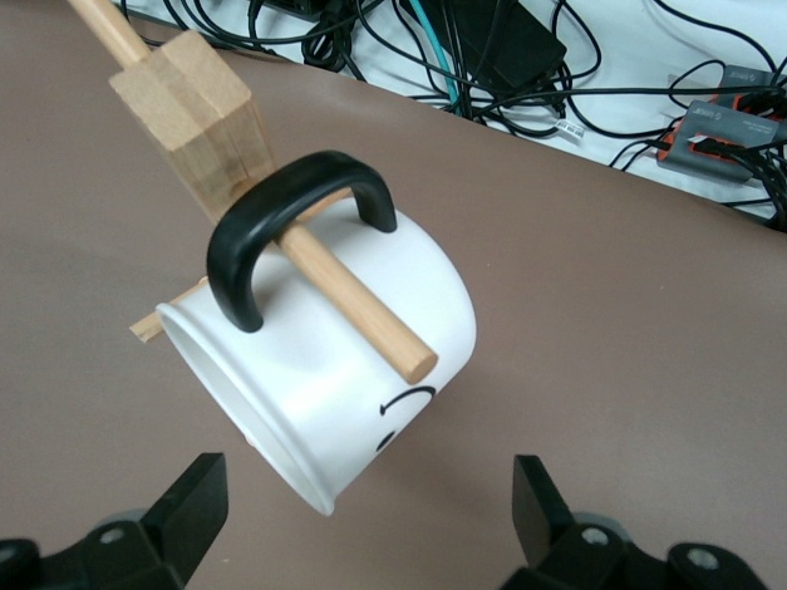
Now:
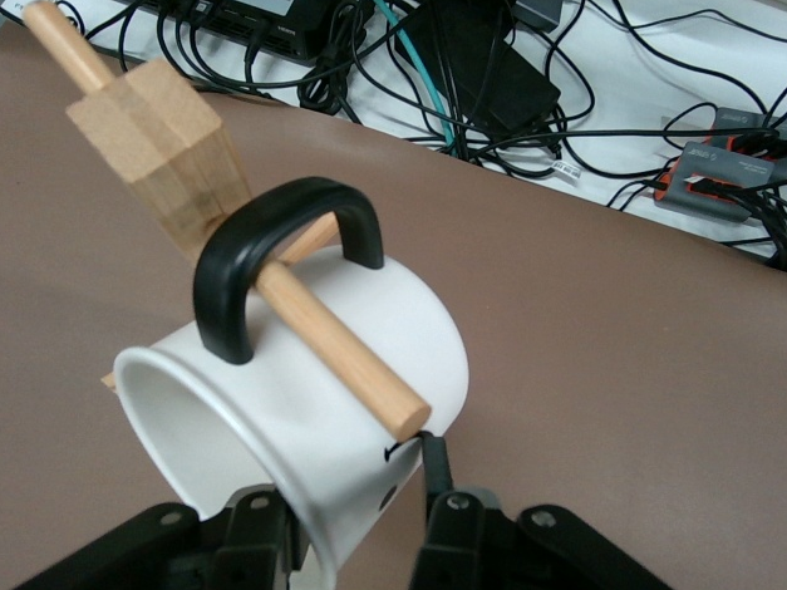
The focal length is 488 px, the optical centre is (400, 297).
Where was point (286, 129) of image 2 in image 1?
[292, 87]
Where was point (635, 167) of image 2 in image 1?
[639, 127]
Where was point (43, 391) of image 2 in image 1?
[64, 344]
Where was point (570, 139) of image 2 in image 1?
[575, 98]
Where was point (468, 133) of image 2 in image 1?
[473, 91]
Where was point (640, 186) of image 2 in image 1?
[643, 146]
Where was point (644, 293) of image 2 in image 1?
[642, 253]
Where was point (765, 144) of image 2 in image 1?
[771, 104]
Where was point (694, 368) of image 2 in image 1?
[687, 326]
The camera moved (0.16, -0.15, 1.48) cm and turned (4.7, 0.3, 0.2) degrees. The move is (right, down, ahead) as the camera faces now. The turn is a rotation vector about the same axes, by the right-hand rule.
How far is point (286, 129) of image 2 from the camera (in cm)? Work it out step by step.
Same point in image 1: (292, 87)
Lens distortion: small
With the camera's turn undone = (292, 87) rotated by (-4.7, -0.3, -0.2) degrees = (292, 133)
Disparity in x = 292 - 286 = 6 px, too small to triangulate
Depth by eye ≈ 50.4 cm
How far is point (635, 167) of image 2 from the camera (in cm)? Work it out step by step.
Same point in image 1: (639, 127)
Lens distortion: small
With the camera's turn undone = (639, 127) rotated by (-4.7, -0.3, -0.2) degrees = (630, 170)
Disparity in x = 630 - 635 = -5 px, too small to triangulate
Depth by eye ≈ 54.0 cm
